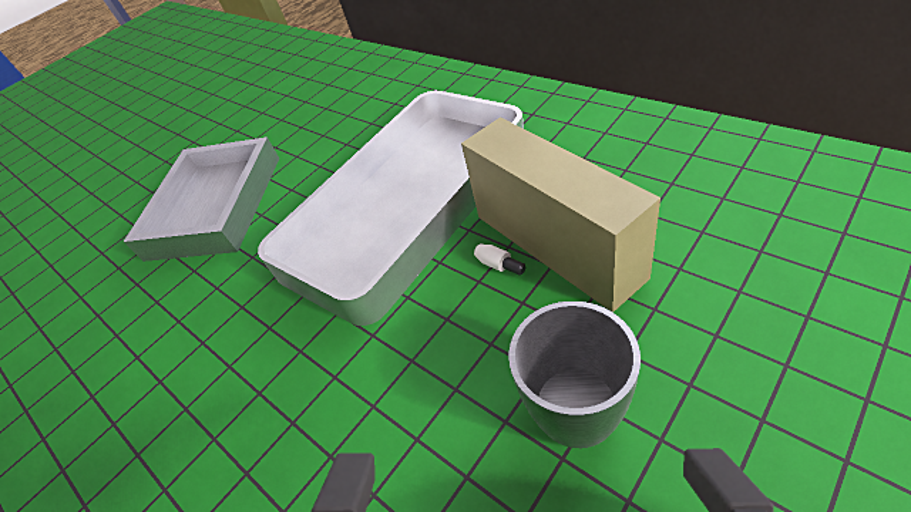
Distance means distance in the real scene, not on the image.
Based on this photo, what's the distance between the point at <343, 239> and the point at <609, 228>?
about 201 mm
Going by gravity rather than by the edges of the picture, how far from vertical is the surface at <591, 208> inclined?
about 90°
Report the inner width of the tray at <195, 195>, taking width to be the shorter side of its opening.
about 70 mm
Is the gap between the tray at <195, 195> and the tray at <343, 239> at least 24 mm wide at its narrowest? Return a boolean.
true
